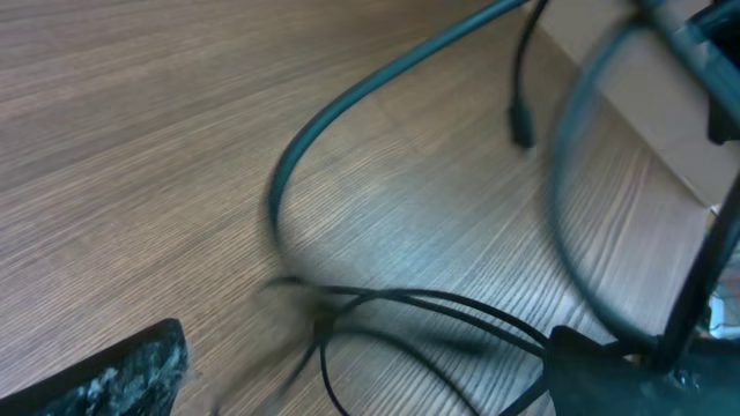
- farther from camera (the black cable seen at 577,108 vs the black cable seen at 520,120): the black cable seen at 577,108
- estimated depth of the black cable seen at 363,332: 31.1 cm
